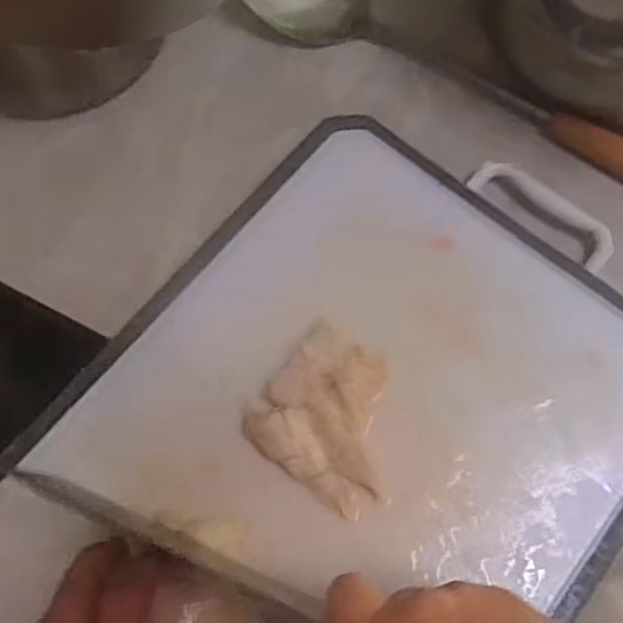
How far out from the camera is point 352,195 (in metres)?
0.45

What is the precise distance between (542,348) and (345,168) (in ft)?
0.55

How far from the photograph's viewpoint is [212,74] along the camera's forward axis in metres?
0.52

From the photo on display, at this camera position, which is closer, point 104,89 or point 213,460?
point 213,460

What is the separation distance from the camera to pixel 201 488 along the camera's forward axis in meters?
0.40

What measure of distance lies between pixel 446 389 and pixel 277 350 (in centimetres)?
10.3

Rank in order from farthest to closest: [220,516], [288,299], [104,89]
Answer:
[104,89], [288,299], [220,516]

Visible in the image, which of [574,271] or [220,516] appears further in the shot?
[574,271]

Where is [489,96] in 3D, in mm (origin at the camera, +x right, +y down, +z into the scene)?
(126, -151, 498)

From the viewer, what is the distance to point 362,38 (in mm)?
542

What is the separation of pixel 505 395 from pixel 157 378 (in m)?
0.21

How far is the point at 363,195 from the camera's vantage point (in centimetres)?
44.6

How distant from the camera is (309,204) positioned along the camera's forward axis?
447 mm

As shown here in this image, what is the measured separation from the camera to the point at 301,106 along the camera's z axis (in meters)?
0.52

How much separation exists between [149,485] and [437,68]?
34.9cm

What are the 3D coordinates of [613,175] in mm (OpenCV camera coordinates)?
(205, -92, 473)

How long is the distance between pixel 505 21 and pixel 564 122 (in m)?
0.08

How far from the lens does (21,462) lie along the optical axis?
403mm

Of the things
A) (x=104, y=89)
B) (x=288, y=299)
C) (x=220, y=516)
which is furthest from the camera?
(x=104, y=89)

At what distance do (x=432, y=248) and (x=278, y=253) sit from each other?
0.312 feet

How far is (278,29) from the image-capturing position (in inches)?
20.54

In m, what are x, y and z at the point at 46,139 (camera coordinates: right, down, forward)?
(-0.184, -0.120, 0.517)
